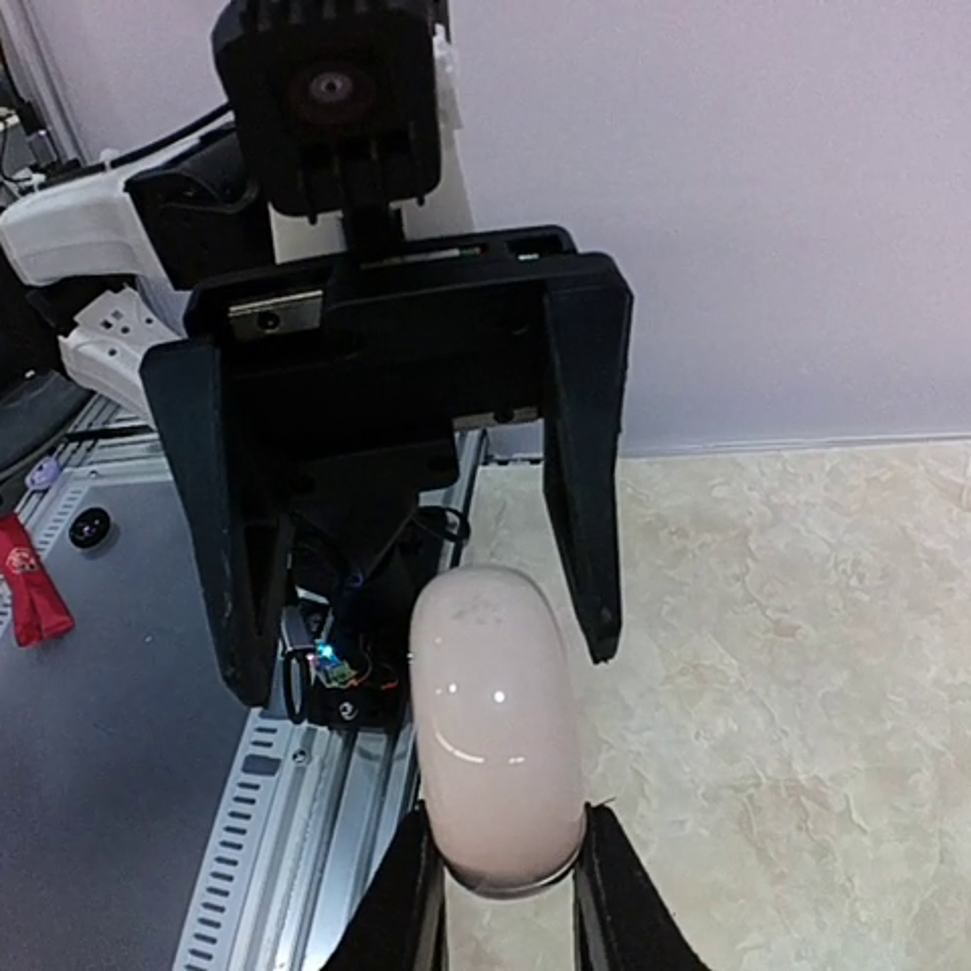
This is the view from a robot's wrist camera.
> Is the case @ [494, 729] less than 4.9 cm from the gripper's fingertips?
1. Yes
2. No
1. Yes
